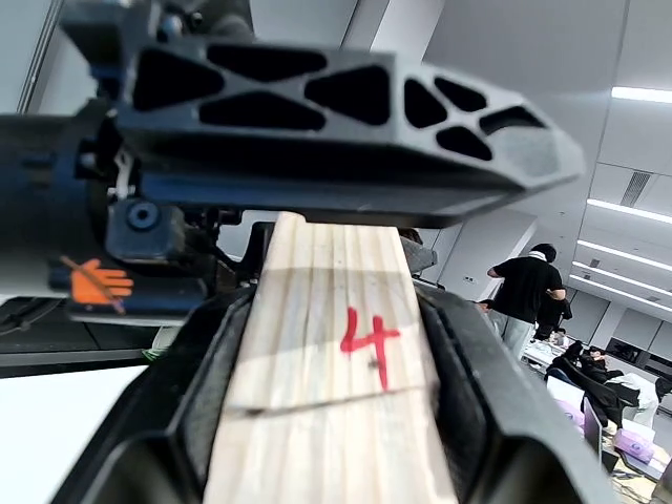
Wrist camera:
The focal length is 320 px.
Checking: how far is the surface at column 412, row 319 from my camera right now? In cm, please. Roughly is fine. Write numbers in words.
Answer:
Eight centimetres
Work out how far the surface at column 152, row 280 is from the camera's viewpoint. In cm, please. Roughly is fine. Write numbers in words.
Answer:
Nine centimetres
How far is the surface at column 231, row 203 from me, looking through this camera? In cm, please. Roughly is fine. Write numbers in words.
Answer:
Seven centimetres
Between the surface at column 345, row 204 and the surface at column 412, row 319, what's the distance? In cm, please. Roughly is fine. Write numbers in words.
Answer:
Three centimetres
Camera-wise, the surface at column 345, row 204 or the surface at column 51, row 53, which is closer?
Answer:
The surface at column 345, row 204
